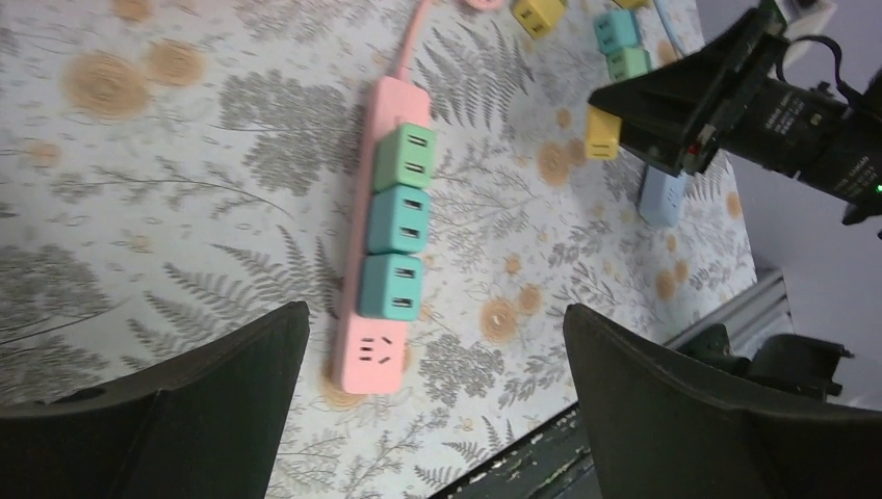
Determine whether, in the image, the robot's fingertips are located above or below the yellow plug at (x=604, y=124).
below
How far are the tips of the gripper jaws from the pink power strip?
171 millimetres
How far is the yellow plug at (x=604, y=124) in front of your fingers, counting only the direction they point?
225 millimetres
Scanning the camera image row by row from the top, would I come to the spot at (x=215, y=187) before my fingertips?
yes
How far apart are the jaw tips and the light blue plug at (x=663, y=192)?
447 millimetres
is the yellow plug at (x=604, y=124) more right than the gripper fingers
yes
